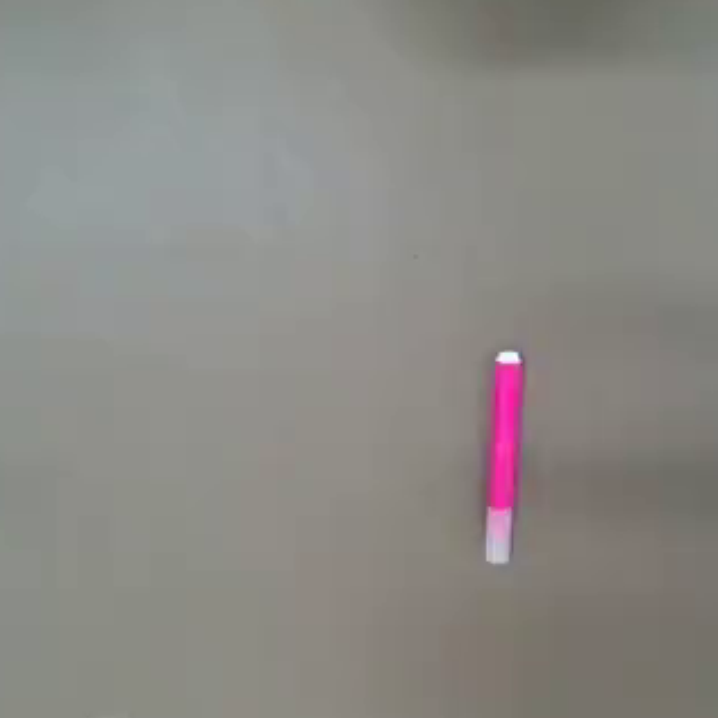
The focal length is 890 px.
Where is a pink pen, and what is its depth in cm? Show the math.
Location: (503, 455)
Opposite edges: (499, 564), (510, 351)
Size in pixels = √((510 − 499)² + (564 − 351)²) = 213 px
Actual size ≈ 13.5 cm
Depth = focal length × actual size / size in pixels = 890 × 13.5 / 213 = 56.4 cm
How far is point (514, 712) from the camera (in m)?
0.593
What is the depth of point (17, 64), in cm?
49.9
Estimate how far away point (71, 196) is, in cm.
51.5
